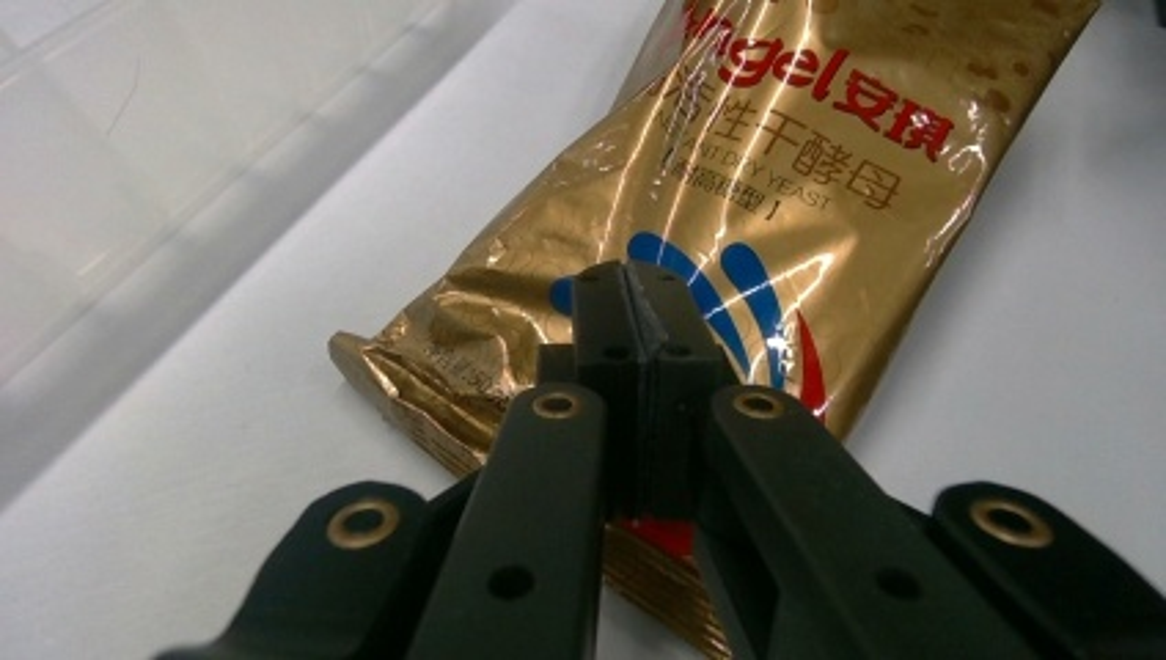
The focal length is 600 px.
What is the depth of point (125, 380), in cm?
12.7
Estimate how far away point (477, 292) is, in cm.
10.8
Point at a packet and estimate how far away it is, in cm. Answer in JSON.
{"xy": [782, 171], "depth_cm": 10.1}
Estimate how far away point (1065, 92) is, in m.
0.183
